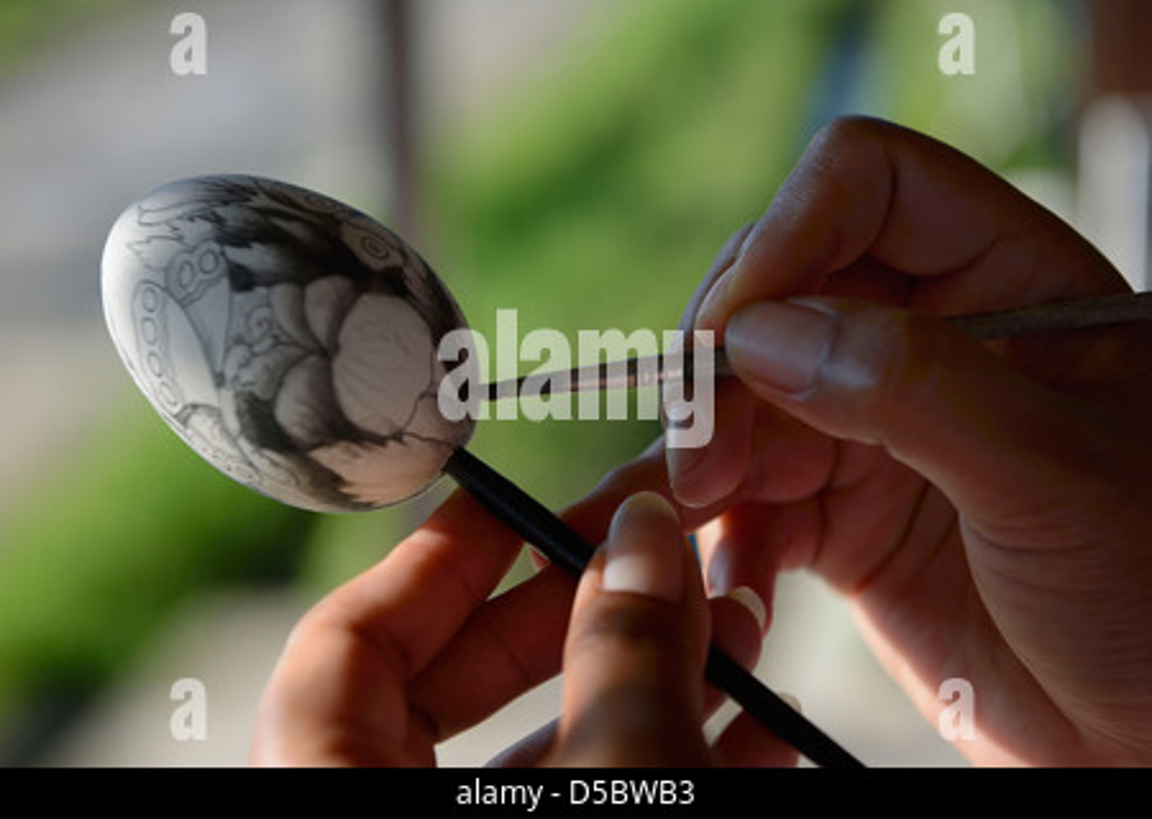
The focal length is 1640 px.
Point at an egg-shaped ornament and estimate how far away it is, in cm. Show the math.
Location: (285, 339)
Edge pixels: (126, 211), (441, 467)
Size in pixels = sqrt((441 - 126)^2 + (467 - 211)^2) = 406 px
Real size: about 5.5 cm
Distance from the camera = focal length * real size / size in pixels = 1640 * 5.5 / 406 = 22.2 cm
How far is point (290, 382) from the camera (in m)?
0.22
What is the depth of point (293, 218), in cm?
22.5
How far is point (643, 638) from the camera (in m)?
0.20
